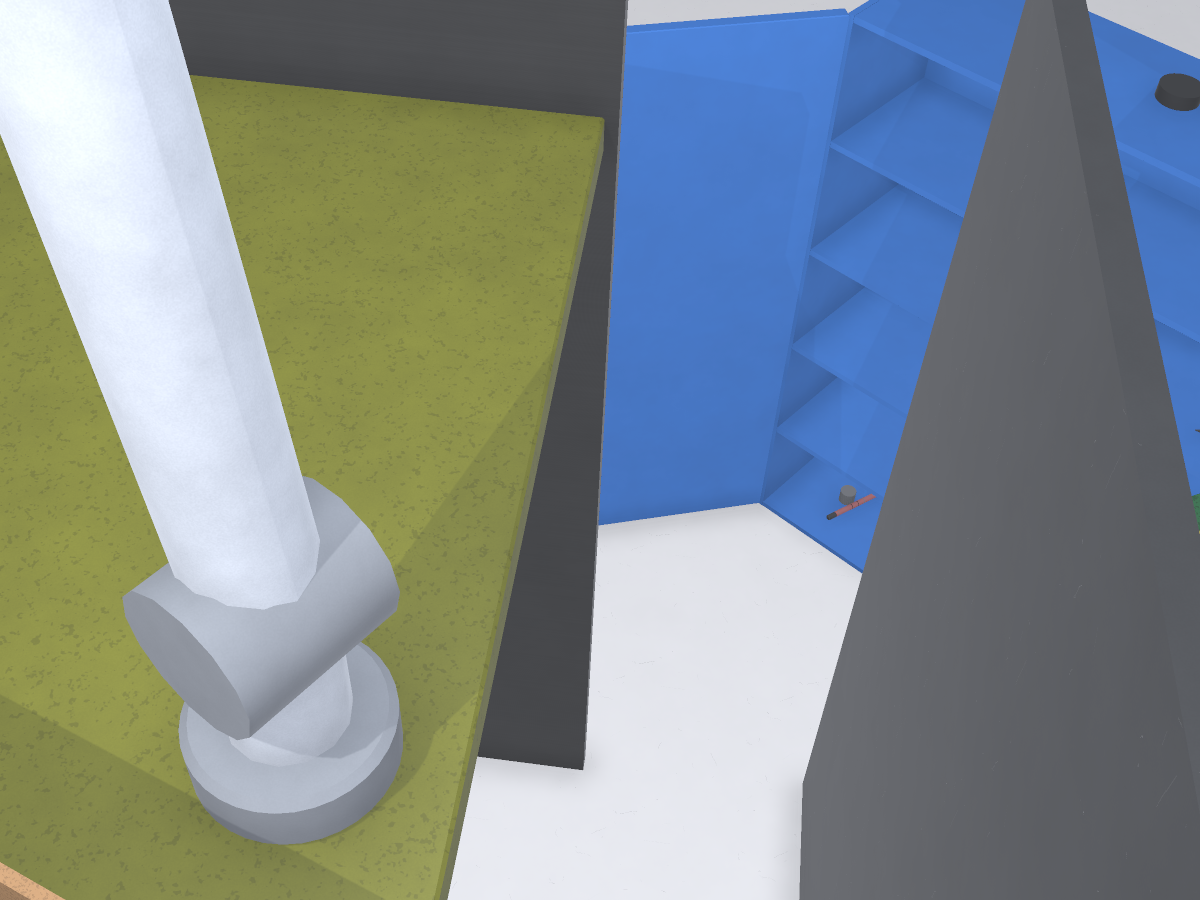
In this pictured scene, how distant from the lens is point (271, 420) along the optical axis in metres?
0.475

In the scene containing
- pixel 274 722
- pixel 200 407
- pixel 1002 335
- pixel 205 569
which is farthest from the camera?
pixel 1002 335

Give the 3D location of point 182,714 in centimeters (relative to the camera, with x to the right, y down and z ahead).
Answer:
(-18.0, 11.4, 60.7)

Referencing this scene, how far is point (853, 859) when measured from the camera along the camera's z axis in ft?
3.896

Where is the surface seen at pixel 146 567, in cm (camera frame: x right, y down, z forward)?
(-22.5, 5.8, 69.9)

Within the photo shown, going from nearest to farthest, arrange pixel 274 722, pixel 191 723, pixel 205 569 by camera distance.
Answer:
1. pixel 205 569
2. pixel 274 722
3. pixel 191 723

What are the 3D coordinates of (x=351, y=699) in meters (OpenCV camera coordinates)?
(-0.107, 0.107, 0.607)

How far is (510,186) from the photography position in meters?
0.919

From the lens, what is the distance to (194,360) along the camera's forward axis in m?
0.437

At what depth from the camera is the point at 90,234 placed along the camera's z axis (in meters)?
0.400

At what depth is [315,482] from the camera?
54.8 centimetres

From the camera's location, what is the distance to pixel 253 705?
514 mm

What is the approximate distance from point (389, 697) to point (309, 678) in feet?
0.264

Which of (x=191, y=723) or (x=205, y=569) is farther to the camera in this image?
(x=191, y=723)

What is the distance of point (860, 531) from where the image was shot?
1.876 meters

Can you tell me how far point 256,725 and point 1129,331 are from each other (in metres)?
0.409

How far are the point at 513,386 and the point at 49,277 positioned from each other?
292mm

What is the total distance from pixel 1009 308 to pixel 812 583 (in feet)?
3.339

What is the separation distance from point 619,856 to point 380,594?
108.8cm

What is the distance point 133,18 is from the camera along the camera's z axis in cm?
37.0

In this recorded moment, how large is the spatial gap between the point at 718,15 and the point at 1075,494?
2.280 metres

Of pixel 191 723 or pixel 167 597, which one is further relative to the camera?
pixel 191 723
